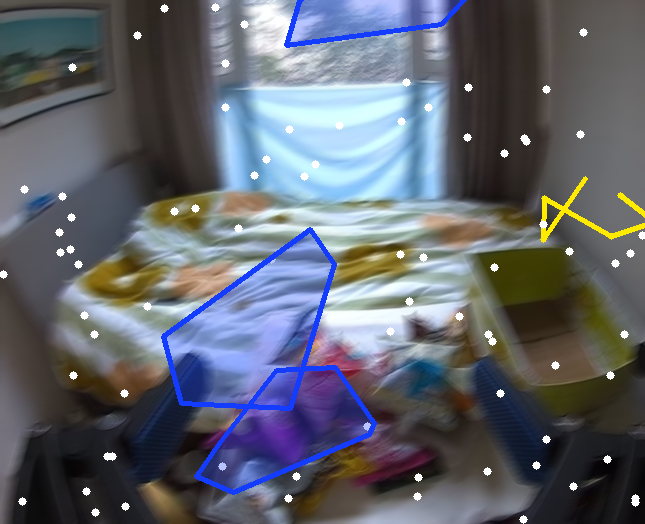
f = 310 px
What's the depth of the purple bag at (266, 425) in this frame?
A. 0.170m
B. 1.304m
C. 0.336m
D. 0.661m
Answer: C.
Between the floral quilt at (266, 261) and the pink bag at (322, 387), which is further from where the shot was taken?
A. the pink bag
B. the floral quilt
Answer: B.
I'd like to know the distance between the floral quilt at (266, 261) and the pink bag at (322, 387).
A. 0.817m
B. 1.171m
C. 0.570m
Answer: A.
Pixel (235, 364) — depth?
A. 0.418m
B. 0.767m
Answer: B.
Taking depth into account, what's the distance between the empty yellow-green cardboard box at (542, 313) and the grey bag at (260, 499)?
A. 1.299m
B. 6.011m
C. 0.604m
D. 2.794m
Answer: C.
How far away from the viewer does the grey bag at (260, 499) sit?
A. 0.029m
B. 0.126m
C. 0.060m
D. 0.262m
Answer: D.
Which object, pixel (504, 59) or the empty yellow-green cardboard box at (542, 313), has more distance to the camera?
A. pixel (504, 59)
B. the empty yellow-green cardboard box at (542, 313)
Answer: A.
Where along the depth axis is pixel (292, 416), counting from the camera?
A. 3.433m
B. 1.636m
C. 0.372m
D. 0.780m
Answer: C.
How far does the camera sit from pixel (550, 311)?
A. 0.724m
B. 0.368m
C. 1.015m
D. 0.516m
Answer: D.
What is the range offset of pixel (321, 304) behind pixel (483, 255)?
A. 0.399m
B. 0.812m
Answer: A.
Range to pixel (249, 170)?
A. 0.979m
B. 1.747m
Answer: B.
